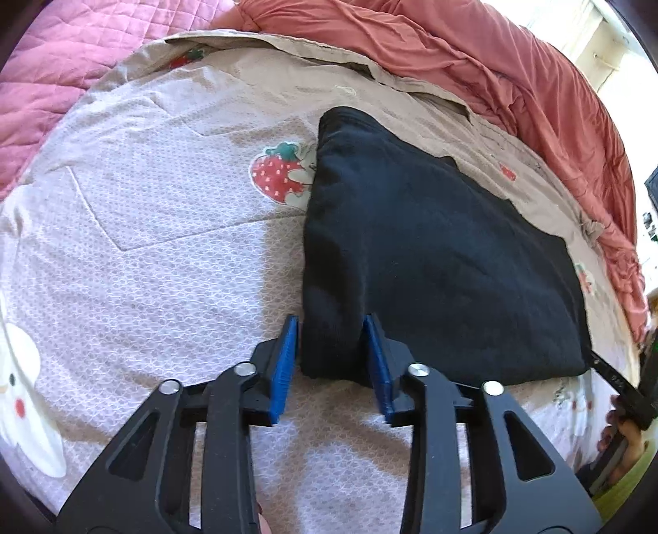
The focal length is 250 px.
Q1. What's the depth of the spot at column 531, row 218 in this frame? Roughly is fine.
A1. Somewhere near 0.32 m.

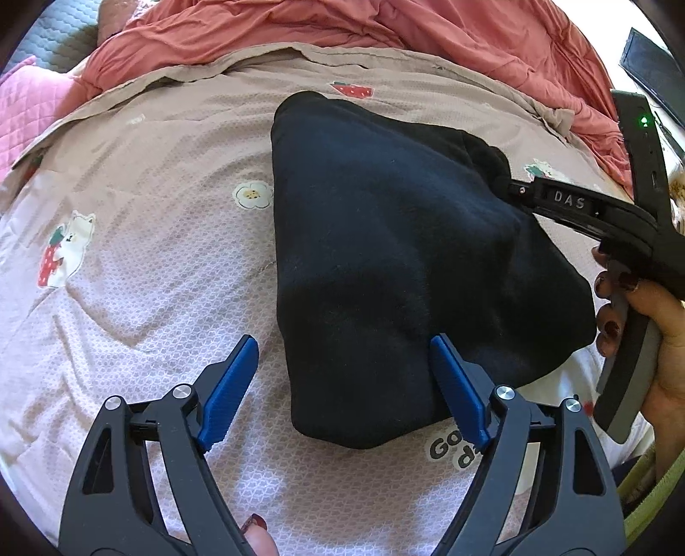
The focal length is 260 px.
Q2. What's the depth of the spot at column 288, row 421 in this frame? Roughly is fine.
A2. Somewhere near 0.11 m.

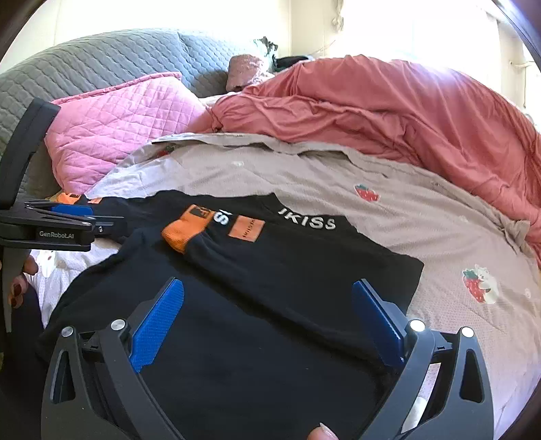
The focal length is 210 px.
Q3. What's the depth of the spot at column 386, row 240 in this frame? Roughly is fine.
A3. Somewhere near 0.30 m.

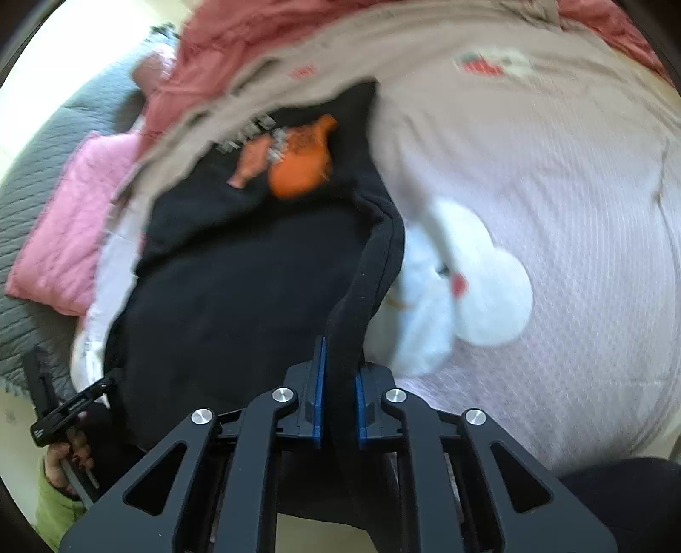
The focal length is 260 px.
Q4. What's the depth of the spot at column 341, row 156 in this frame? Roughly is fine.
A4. Somewhere near 0.20 m.

